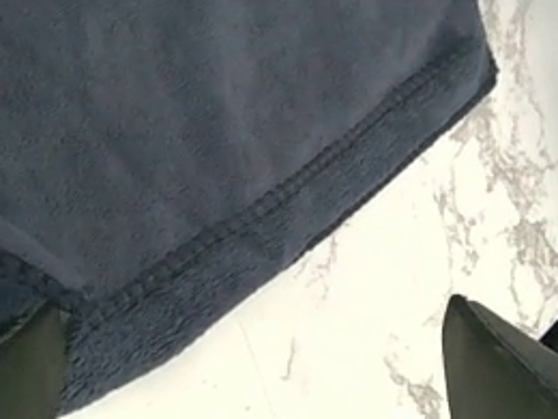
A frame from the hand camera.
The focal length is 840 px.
Query: Is point (x=59, y=366) or is point (x=389, y=134) the farther one from the camera?
Result: Point (x=389, y=134)
Query: point (x=552, y=63) or point (x=434, y=402) nearer to camera
Result: Point (x=434, y=402)
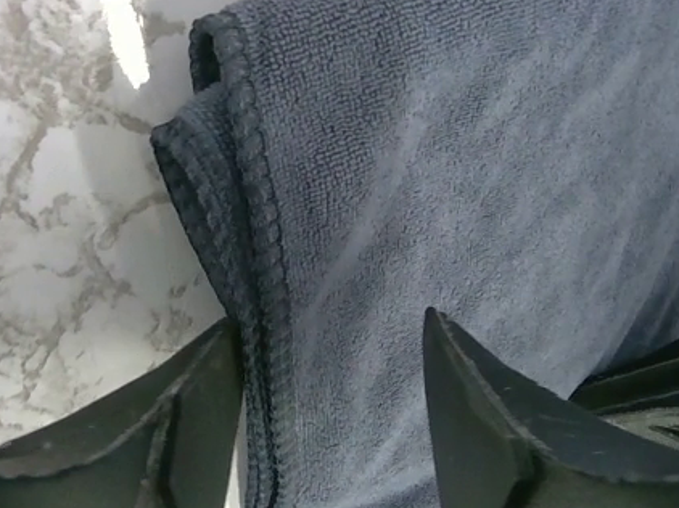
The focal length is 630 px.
Query: Is point (x=629, y=161) or is point (x=187, y=475) the farther one from the camera?
Result: Point (x=629, y=161)
Query: point (x=493, y=502) or point (x=530, y=248) nearer to camera
Result: Point (x=493, y=502)
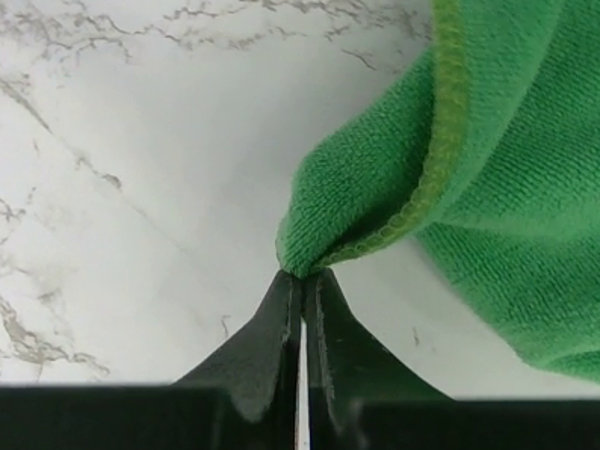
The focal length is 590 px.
Query: Is point (x=68, y=107) or is point (x=514, y=233) the farther one from the camera?
Result: Point (x=68, y=107)
Query: point (x=508, y=293) or point (x=144, y=349) nearer to camera
Result: Point (x=508, y=293)
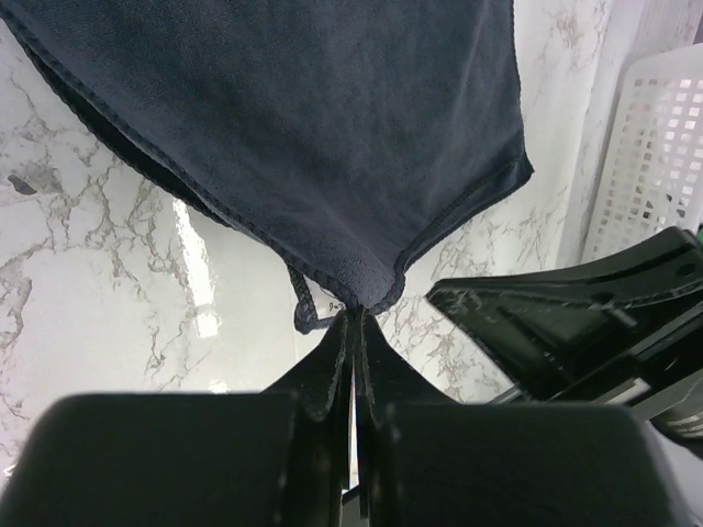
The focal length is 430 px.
Query: Is point (x=114, y=36) or is point (x=613, y=70) the farther one from the camera?
Result: Point (x=613, y=70)
Query: point (x=218, y=116) or point (x=64, y=107) nearer to camera
Result: Point (x=64, y=107)
